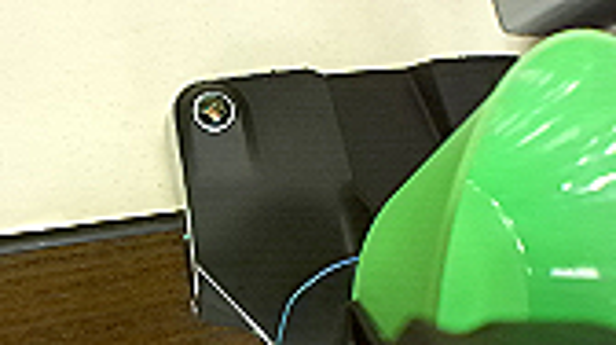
1. camera to the big lime-green plastic bowl near (515, 192) distance pls
A rough figure will do. Tell me briefly.
Roughly 18 centimeters from the viewpoint.
2. How distant is pixel (548, 122) from the big lime-green plastic bowl near (515, 192)? A rough figure will do. Tell me briefly.
Somewhere around 4 centimeters.
3. Please tell me the depth of pixel (397, 244) as seen from the camera. A rough figure will do. Tell me briefly.
Somewhere near 14 centimeters.
